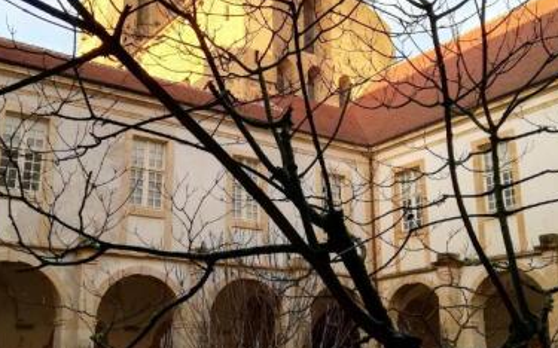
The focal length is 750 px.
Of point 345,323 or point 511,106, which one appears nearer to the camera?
point 511,106

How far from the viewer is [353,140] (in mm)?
18514

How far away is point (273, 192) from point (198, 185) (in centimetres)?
229

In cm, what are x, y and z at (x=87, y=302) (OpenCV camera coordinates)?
(-362, 243, 1408)

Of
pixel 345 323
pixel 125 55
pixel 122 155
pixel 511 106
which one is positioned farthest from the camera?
pixel 122 155

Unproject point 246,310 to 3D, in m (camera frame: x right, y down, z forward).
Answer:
(-0.55, 2.28, 12.53)

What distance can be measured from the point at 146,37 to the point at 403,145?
14.6 m

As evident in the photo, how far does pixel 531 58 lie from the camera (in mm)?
16024

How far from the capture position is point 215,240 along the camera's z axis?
15069 millimetres

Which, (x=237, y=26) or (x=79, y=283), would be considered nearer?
(x=79, y=283)

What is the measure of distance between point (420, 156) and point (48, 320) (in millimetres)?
8887

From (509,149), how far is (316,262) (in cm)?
1401

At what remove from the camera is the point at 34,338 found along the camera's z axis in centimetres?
1535

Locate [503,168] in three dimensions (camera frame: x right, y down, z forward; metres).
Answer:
(4.22, -0.10, 14.08)

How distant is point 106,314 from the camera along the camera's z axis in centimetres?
1606

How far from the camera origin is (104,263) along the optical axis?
560 inches

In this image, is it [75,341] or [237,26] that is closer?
[75,341]

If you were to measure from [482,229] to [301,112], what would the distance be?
15.8ft

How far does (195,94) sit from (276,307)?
7169 millimetres

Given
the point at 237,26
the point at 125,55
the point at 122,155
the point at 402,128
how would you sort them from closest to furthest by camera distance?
the point at 125,55
the point at 122,155
the point at 402,128
the point at 237,26

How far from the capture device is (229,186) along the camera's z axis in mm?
15936

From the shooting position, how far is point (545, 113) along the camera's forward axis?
14.8 m

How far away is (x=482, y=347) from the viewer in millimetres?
15547
